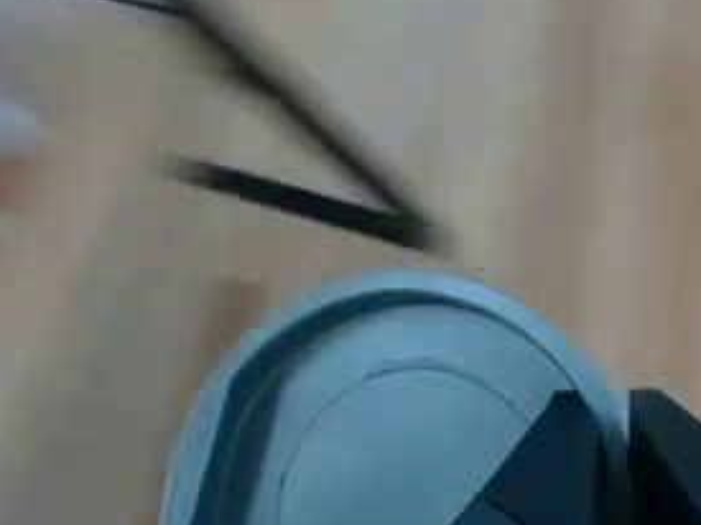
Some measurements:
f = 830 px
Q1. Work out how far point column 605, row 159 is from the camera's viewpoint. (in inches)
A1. It's about 11.6 inches away.

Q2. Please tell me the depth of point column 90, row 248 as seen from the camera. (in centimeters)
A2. The depth is 18.8 centimeters.

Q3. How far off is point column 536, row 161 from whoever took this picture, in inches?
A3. Somewhere near 12.1 inches.

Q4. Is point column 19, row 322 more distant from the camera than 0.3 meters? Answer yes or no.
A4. no

